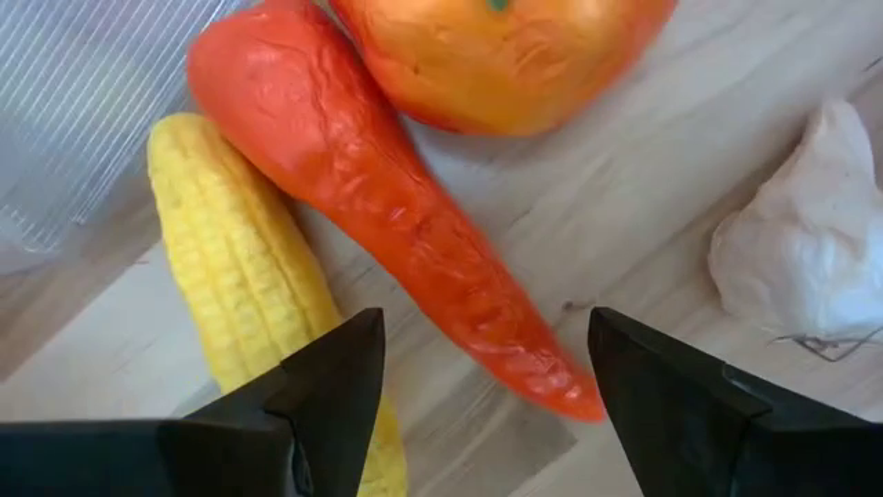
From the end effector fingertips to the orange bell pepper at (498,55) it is 0.062 meters.
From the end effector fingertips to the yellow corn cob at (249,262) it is 0.061 meters.
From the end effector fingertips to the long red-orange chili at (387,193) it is 0.041 meters.
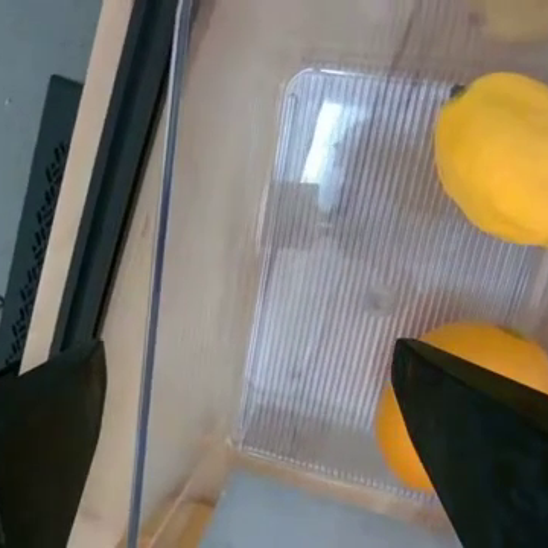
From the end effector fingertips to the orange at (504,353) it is 0.123 meters.
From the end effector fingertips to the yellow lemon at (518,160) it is 0.126 meters.
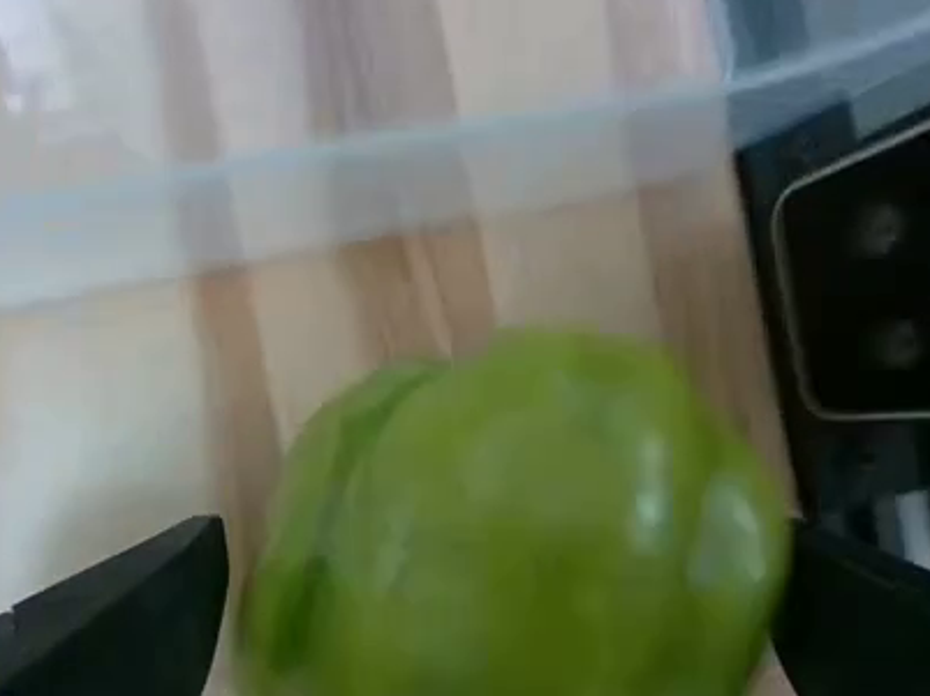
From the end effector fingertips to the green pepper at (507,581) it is 0.025 meters.
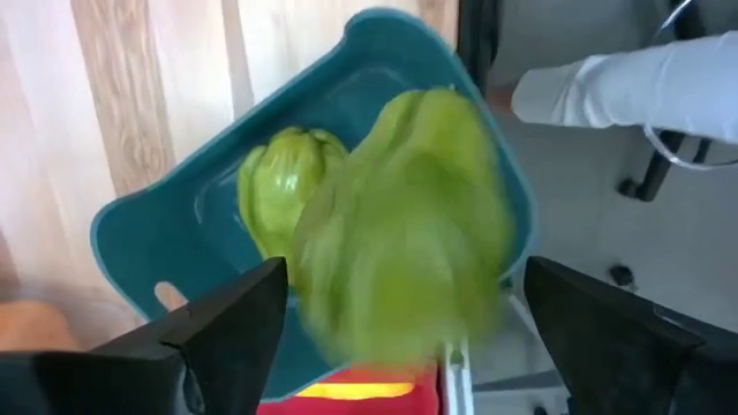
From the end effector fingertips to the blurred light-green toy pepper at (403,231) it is 0.015 meters.
